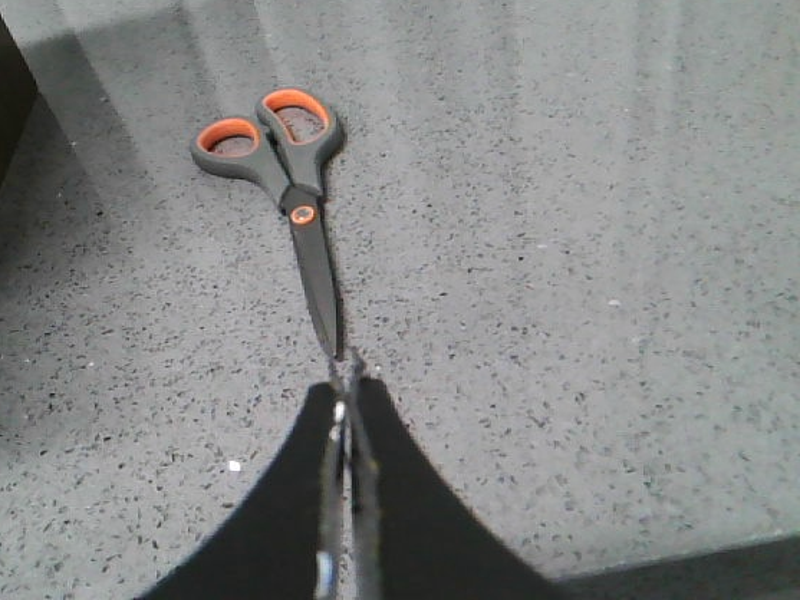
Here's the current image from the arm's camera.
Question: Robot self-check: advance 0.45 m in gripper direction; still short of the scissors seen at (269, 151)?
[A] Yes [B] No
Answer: [B]

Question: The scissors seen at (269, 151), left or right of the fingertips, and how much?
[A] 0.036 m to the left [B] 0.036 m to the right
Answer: [A]

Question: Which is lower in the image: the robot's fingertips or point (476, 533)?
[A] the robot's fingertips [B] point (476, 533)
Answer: [B]

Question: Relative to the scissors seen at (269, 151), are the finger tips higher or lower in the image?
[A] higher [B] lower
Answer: [B]

